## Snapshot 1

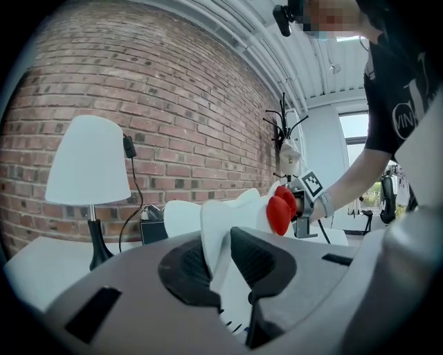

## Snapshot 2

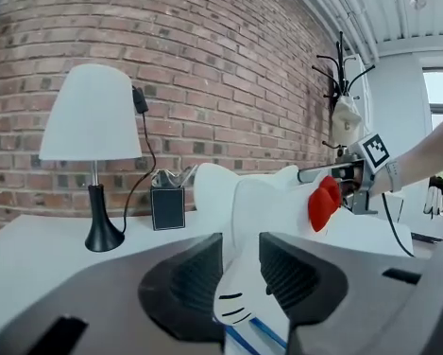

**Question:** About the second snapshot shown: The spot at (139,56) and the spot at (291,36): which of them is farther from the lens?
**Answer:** The spot at (291,36).

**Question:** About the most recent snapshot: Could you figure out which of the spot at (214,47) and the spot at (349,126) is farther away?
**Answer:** The spot at (349,126).

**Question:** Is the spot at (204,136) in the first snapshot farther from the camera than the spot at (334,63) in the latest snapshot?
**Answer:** No.

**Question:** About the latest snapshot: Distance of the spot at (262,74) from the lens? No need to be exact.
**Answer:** Around 0.58 m.

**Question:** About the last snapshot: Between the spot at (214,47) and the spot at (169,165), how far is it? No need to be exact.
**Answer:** Around 0.51 m.

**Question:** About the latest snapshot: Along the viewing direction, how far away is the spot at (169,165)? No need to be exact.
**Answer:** Around 0.48 m.

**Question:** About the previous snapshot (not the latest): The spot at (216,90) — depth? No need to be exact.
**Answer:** Around 0.60 m.

